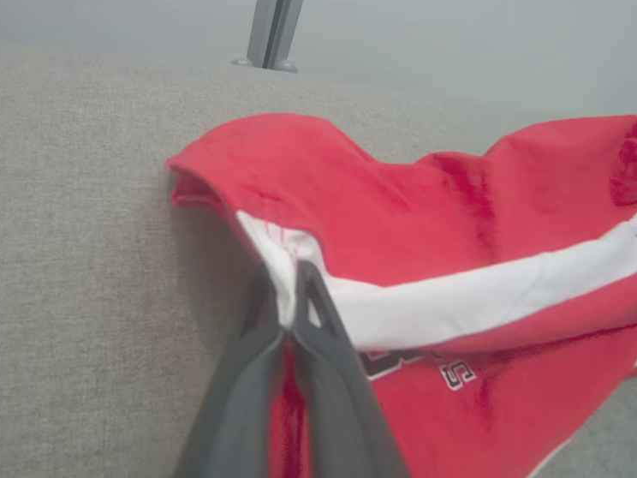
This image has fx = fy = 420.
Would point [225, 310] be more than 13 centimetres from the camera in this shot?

Yes

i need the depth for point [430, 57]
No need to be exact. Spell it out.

Seventy-three centimetres

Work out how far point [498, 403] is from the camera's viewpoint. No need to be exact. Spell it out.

Fifteen centimetres

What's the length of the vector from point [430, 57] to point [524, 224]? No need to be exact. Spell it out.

Sixty-three centimetres

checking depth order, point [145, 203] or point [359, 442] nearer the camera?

Point [359, 442]

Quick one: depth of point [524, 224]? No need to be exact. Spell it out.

Twenty centimetres

